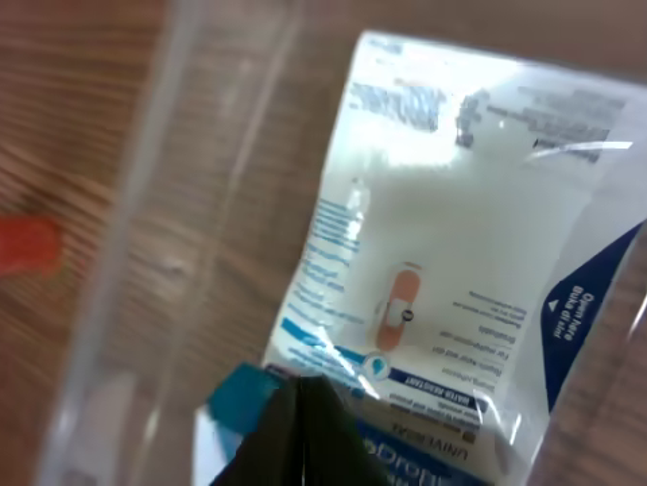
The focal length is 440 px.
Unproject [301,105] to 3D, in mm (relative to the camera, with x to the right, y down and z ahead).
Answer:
(-9, -54, 171)

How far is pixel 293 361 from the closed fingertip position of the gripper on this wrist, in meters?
0.03

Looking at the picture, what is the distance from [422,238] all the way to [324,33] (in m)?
0.10

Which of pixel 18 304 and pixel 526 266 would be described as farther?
pixel 18 304

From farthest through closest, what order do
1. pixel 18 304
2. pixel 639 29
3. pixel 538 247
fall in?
pixel 18 304 > pixel 639 29 > pixel 538 247

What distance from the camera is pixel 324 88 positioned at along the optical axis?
0.17m

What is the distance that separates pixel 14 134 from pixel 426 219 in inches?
8.27

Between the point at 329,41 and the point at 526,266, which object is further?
the point at 329,41

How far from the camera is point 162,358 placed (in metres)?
0.19

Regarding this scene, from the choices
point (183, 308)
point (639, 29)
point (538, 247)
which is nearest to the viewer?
point (538, 247)

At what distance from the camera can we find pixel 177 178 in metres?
0.19

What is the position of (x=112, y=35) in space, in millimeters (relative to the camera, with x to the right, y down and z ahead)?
(-96, -94, 192)

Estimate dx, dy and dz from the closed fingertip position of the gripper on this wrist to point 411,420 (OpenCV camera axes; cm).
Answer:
(2.9, 1.2, 2.1)

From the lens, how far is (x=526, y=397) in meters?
0.11

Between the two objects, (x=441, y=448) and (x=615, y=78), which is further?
(x=615, y=78)

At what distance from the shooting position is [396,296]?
119mm

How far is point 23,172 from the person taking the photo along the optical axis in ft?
0.68

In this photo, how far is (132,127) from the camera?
0.19m

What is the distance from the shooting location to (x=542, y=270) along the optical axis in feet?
0.36

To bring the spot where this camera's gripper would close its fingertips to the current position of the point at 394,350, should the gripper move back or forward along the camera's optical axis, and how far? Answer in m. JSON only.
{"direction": "forward", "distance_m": 0.024}

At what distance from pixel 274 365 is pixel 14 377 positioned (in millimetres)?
174

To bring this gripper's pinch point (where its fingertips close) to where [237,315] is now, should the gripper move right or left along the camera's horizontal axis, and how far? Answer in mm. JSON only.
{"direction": "left", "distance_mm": 30}

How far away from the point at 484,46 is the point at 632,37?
4.3 cm

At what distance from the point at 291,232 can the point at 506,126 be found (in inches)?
3.51

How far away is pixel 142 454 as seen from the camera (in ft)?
0.65

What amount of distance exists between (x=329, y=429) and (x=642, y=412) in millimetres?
131

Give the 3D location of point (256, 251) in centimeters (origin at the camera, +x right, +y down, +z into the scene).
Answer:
(-2.7, 0.4, 17.8)
